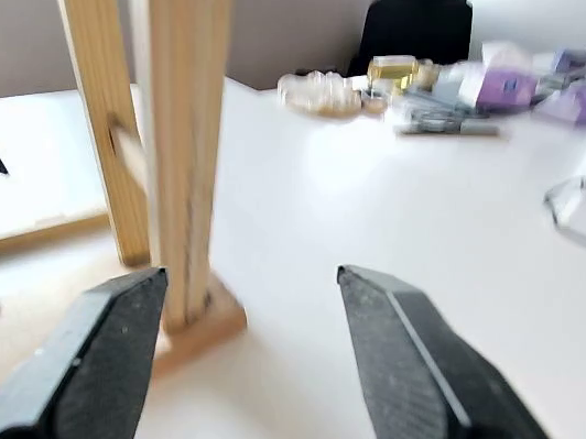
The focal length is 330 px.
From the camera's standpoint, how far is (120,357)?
66mm

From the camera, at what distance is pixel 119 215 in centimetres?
28.0

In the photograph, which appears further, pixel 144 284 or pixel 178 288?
pixel 178 288

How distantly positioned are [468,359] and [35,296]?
1.054 feet

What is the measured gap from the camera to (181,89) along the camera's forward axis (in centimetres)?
14.9

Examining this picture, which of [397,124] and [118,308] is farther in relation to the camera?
[397,124]

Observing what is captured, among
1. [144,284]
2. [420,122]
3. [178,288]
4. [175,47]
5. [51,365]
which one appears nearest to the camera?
[51,365]

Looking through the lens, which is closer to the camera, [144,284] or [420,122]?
[144,284]

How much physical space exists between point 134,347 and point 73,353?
0.021m

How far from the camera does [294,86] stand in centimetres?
81.9

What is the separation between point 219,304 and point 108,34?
21.4 cm

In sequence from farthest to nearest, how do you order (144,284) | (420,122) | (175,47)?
(420,122) → (175,47) → (144,284)

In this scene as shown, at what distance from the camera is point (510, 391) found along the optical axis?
5.4cm

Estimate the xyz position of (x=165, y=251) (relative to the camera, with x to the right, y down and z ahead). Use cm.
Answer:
(-7.6, 1.9, 19.2)

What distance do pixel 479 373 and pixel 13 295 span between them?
335 millimetres

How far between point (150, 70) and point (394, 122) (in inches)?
27.47

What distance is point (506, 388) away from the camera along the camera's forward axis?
54 millimetres

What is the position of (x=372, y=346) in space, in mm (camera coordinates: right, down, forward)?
(19, 30, 78)

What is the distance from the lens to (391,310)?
7.0 centimetres

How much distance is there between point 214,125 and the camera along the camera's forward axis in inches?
6.67

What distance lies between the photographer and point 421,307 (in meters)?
0.070

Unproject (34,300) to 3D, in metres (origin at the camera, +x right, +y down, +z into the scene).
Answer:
(-0.214, 0.067, 0.256)
